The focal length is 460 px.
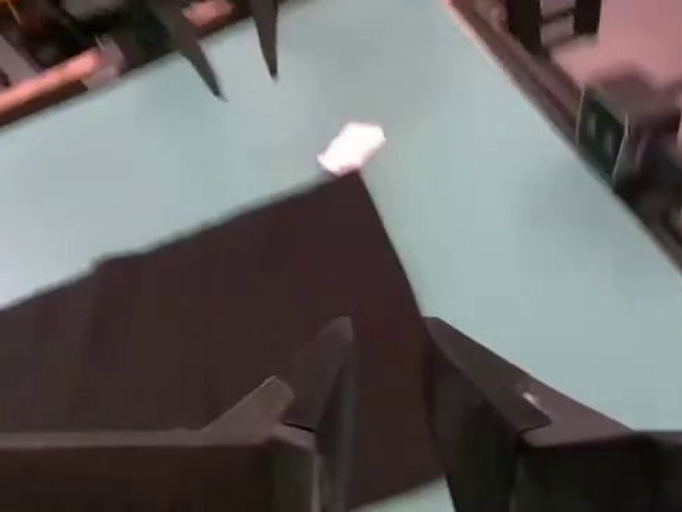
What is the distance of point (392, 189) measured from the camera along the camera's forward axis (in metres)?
0.295

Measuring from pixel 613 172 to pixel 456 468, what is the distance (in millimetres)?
221

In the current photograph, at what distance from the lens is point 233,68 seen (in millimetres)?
522

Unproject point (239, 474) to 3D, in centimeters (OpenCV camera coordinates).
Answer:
(-0.8, 1.7, 3.6)

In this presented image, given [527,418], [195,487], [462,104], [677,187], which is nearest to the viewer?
[195,487]

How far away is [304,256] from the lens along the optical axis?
28.2 centimetres

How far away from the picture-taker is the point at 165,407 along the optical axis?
244mm

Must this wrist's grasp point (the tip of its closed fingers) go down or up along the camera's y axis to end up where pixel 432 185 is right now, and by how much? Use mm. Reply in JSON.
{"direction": "up", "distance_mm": 63}

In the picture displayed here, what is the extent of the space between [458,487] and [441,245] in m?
0.180

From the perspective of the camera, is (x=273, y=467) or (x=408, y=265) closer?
(x=273, y=467)

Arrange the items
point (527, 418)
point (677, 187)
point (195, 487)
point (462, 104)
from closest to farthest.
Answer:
point (195, 487), point (527, 418), point (677, 187), point (462, 104)

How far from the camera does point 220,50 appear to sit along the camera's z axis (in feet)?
1.876

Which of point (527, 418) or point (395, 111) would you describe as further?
point (395, 111)

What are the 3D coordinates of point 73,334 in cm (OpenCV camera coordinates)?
(-18.4, 5.4, 31.3)

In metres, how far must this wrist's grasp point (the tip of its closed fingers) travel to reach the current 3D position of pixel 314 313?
0.143

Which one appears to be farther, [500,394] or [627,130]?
[627,130]

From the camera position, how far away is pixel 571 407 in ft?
0.212

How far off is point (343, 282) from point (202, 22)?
495 mm

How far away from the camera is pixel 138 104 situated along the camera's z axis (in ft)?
1.815

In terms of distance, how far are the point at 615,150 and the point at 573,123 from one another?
53 mm

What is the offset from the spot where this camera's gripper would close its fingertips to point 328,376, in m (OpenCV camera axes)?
(-0.012, 0.000, -0.035)

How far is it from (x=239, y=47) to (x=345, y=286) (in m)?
0.424

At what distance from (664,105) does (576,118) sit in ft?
0.205

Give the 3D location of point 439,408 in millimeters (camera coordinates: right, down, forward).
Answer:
(19, 29, 88)

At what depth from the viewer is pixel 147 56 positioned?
1.921ft

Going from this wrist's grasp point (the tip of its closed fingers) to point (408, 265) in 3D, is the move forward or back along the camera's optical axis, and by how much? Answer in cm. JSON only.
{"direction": "forward", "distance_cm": 14.2}

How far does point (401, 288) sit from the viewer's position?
0.789 ft
